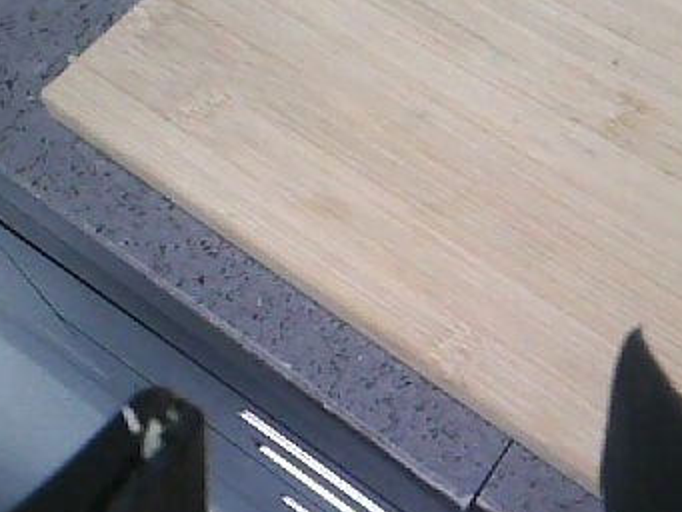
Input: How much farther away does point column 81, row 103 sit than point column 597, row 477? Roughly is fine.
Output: Something like 64 millimeters.
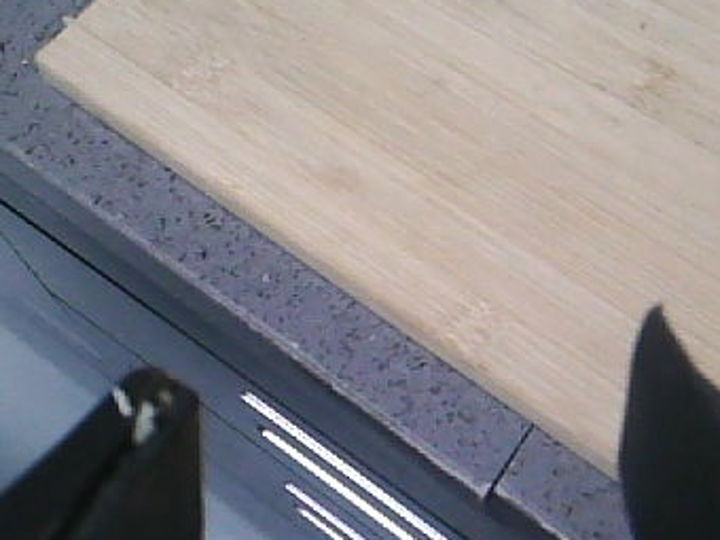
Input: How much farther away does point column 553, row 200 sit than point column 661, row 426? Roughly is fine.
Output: Something like 244 millimeters.
